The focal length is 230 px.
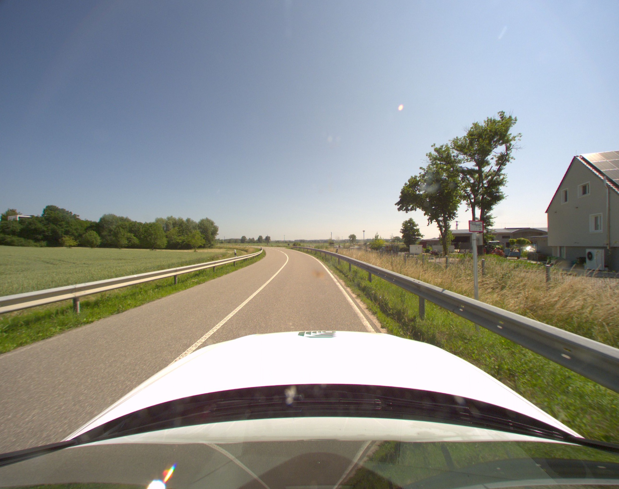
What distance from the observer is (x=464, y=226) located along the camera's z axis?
13.5ft

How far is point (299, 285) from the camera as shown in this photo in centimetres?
857

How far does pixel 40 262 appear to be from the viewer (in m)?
26.8

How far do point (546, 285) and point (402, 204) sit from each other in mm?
33369

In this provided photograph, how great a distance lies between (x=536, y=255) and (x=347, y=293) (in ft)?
119

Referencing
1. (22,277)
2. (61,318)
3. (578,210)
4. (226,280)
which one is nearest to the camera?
(61,318)

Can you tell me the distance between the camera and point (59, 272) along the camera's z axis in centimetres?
1635

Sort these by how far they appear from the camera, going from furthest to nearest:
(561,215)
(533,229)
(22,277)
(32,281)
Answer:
(533,229)
(561,215)
(22,277)
(32,281)

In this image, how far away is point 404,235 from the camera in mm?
62284

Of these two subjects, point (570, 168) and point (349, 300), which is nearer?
point (349, 300)

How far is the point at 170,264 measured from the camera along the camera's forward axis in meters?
22.9

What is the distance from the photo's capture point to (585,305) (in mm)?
4648

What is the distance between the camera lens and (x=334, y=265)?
16123 mm

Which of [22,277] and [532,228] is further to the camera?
[532,228]

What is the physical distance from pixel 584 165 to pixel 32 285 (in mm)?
41019

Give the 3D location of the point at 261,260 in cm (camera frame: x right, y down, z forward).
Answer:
(-567, 185, 2522)

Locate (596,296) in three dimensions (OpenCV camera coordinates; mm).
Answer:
(6013, 1131, 4932)

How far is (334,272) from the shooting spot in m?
12.2

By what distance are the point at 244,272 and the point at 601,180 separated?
2943 cm

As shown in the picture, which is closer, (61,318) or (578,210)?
(61,318)

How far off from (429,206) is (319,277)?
102ft

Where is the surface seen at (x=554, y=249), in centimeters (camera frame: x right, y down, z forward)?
(2773, 75, 2664)

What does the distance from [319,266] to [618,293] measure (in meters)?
12.4
